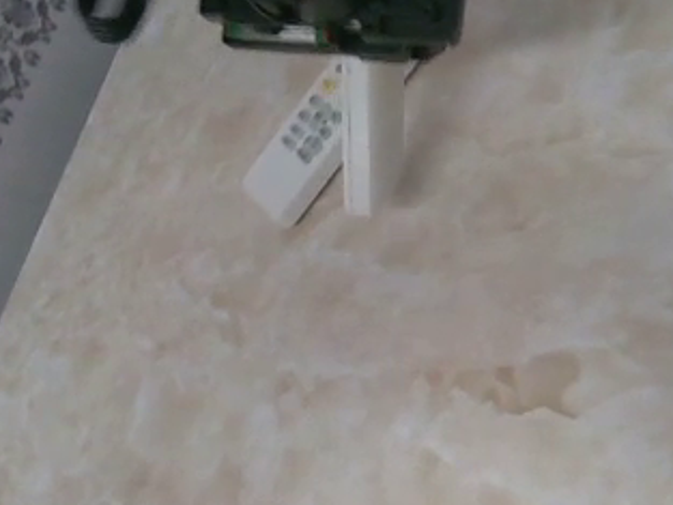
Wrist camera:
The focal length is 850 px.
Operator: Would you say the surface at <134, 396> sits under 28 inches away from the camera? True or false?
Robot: True.
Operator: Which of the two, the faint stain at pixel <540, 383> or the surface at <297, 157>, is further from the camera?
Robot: The surface at <297, 157>.
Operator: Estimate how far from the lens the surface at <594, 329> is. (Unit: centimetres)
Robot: About 32.1 centimetres.
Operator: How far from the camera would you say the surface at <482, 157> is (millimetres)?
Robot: About 407 millimetres.
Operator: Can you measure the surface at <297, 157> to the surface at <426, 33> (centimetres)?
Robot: About 19.4 centimetres.
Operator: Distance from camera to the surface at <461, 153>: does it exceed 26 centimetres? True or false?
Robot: True.
